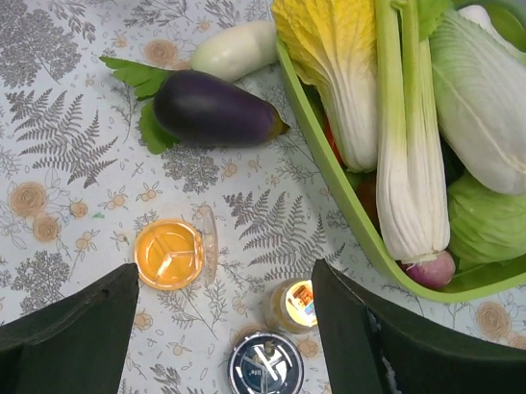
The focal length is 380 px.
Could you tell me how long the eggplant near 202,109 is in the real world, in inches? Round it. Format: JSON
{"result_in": 5}

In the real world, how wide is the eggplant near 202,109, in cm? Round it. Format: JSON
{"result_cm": 7}

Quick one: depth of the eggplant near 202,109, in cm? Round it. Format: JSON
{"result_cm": 38}

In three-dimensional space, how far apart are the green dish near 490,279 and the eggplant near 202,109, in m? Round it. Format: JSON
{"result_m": 0.32}

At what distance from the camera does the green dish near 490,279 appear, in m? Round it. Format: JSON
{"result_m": 0.35}

